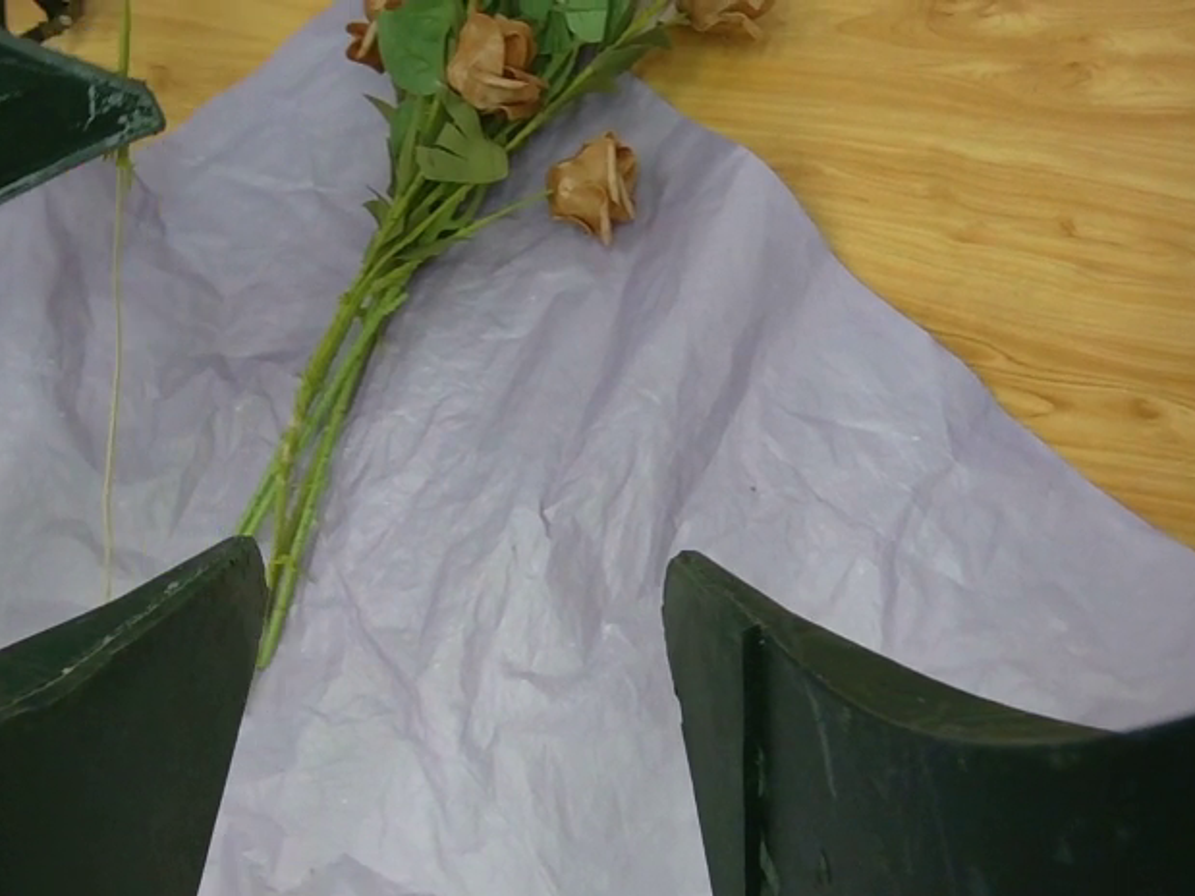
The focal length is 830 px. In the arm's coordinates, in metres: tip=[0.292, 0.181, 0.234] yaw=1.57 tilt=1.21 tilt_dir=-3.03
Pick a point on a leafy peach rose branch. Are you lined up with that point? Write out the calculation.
Leafy peach rose branch: pixel (487, 62)
Spot straight below the gripper: (623, 655)
Error right in the picture ~ -0.034 m
Error up in the picture ~ 0.240 m
Picture right, in the arm's axes = (cos(yaw), sin(yaw)) = (cos(1.57), sin(1.57)) = (0.001, 1.000)
Picture up, in the arm's axes = (-sin(yaw), cos(yaw)) = (-1.000, 0.001)
Move = error right * picture right + error up * picture up = -0.034 * (0.001, 1.000) + 0.240 * (-1.000, 0.001) = (-0.240, -0.034) m
Goal = tip + move = (0.292, 0.181) + (-0.240, -0.034) = (0.052, 0.147) m
Distance to move = sqrt((-0.240)**2 + (-0.034)**2) = 0.242 m
Lined up (within 0.02 m)? 0.242 >= 0.02, so no
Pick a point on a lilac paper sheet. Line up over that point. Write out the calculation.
Lilac paper sheet: pixel (653, 396)
Spot straight below the gripper: (623, 655)
Error right in the picture ~ 0.020 m
Error up in the picture ~ 0.107 m
Picture right, in the arm's axes = (cos(yaw), sin(yaw)) = (cos(1.57), sin(1.57)) = (0.001, 1.000)
Picture up, in the arm's axes = (-sin(yaw), cos(yaw)) = (-1.000, 0.001)
Move = error right * picture right + error up * picture up = 0.020 * (0.001, 1.000) + 0.107 * (-1.000, 0.001) = (-0.107, 0.020) m
Goal = tip + move = (0.292, 0.181) + (-0.107, 0.020) = (0.185, 0.201) m
Distance to move = sqrt((-0.107)**2 + 0.020**2) = 0.109 m
Lined up before moving (within 0.02 m)? 0.109 >= 0.02, so no
